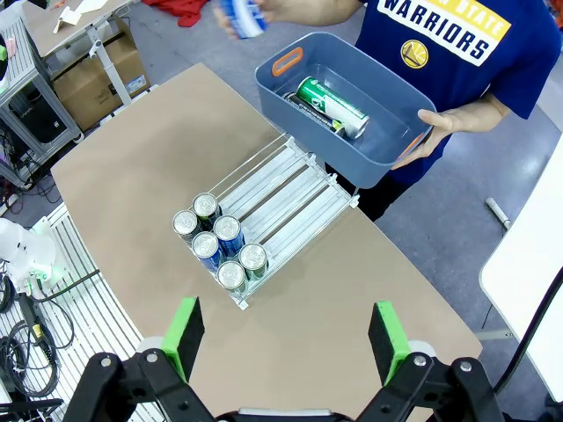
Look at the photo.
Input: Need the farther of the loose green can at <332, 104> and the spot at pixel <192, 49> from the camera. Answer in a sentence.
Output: Between the loose green can at <332, 104> and the spot at pixel <192, 49>, the greater distance from the camera belongs to the spot at pixel <192, 49>.
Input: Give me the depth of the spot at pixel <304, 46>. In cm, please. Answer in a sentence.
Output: The spot at pixel <304, 46> sits 53.1 centimetres from the camera.
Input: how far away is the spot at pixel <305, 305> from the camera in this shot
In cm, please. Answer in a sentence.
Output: From the lens, the spot at pixel <305, 305> is about 69.0 centimetres away.
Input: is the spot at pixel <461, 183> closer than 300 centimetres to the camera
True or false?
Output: True
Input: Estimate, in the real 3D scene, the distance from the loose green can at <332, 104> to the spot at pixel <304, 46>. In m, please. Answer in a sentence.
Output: The real-world distance between the loose green can at <332, 104> and the spot at pixel <304, 46> is approximately 0.135 metres.
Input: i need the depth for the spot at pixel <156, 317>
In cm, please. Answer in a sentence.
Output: From the lens, the spot at pixel <156, 317> is about 66.6 centimetres away.
